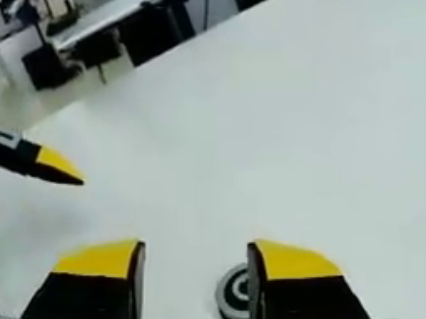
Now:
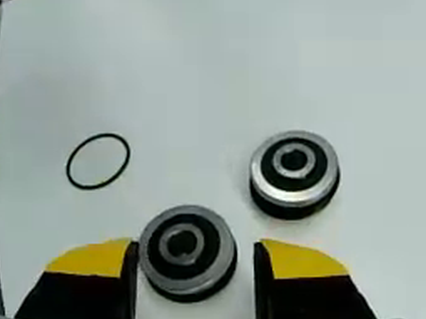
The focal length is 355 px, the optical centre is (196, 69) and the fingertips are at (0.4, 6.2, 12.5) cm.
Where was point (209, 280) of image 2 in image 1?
out of view
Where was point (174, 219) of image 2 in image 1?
out of view
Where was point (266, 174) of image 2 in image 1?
[230, 301]
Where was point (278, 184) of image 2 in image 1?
[241, 307]
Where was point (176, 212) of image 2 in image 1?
out of view
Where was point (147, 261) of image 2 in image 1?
out of view
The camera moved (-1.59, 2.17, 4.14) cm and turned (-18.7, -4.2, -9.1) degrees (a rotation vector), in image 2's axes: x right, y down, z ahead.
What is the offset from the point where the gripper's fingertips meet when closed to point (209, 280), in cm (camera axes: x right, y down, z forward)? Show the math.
Same point in image 1: out of view, so can't triangulate
Estimated depth ≈ 12.1 cm
Right of the camera ≈ 0.5 cm
Down from the camera ≈ 8.2 cm
From the fingertips = (right, down, depth) − fingertips = (0.5, 8.2, 12.1) − (0.4, 6.2, 12.5) = (0.1, 2.0, -0.4) cm
Between the fingers? no
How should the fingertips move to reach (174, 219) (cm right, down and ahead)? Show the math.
Same point in image 1: out of view, so can't triangulate
Estimated depth ≈ 14.5 cm
Right of the camera ≈ -1.0 cm
Down from the camera ≈ 6.5 cm
From the fingertips = (right, down, depth) − fingertips = (-1.0, 6.5, 14.5) − (0.4, 6.2, 12.5) = (-1.4, 0.3, 2.0) cm
Between the fingers? no
